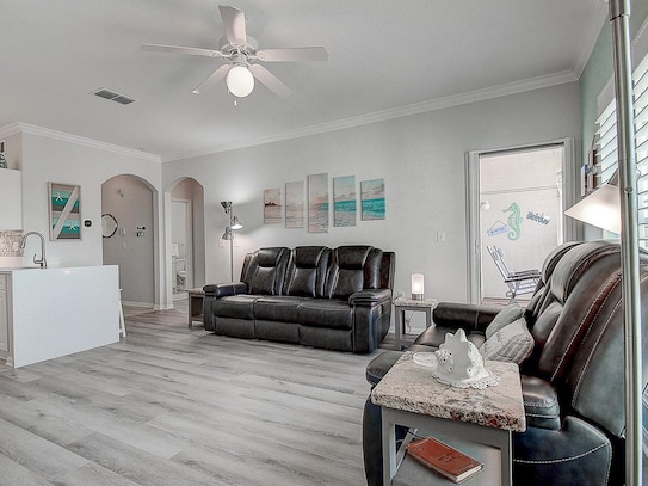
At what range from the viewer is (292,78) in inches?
142

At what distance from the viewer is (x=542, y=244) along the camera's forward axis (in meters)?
7.26

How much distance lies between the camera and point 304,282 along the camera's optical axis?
470 cm

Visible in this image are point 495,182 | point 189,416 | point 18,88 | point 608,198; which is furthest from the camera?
point 495,182

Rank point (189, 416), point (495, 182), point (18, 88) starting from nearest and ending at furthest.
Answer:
point (189, 416), point (18, 88), point (495, 182)

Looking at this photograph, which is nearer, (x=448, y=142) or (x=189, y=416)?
(x=189, y=416)

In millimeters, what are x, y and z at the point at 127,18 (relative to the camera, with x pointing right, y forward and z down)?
(-1365, 2543, -1551)

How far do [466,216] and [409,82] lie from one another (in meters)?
1.53

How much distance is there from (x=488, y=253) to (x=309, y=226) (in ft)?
13.7

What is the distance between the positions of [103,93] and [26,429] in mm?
3156

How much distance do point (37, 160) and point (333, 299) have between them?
4.29 metres

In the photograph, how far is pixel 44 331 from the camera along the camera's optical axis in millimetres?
3663

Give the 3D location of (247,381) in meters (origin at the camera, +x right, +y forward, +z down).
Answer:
(-0.63, 3.05, 1.13)

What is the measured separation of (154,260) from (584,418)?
654 cm

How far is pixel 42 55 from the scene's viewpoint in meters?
2.98

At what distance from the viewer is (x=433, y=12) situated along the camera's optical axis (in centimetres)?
264

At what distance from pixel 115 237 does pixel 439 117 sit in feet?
20.5

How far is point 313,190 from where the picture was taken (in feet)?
16.8

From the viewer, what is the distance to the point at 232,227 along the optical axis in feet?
17.7

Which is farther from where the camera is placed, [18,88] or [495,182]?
[495,182]

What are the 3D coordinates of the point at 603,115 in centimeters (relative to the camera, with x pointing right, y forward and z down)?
(195, 274, -89)

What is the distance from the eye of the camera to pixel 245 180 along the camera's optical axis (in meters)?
5.70
